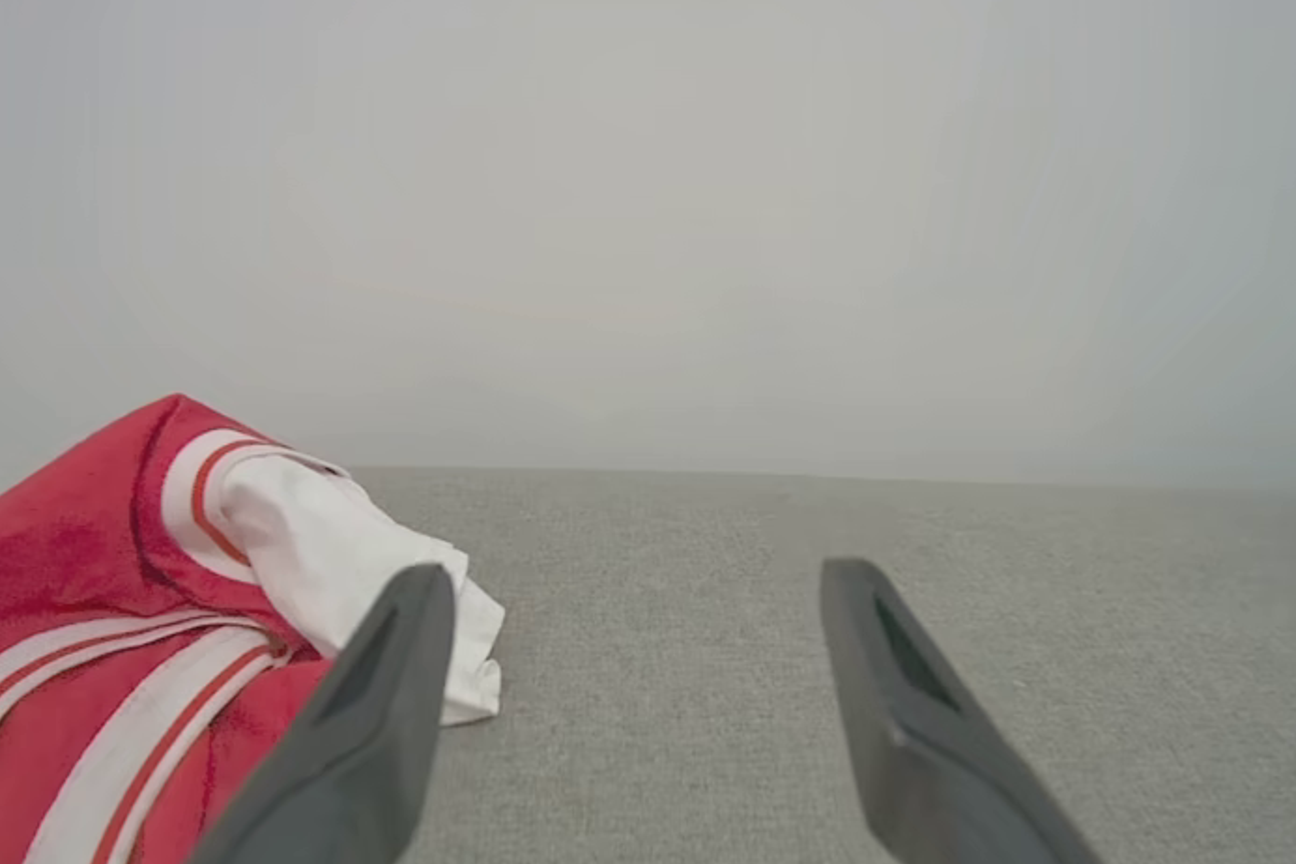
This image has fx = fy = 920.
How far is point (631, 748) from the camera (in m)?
0.288
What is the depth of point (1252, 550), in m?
0.396
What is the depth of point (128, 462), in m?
0.273
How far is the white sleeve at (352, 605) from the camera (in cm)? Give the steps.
Actual size ~ 4.5 cm
Edge pixels: (323, 652), (403, 528)
Size in pixels = sqrt((403 - 323)**2 + (652 - 528)**2) = 148 px
Distance = focal length * actual size / size in pixels = 920 * 4.5 / 148 = 28.0 cm
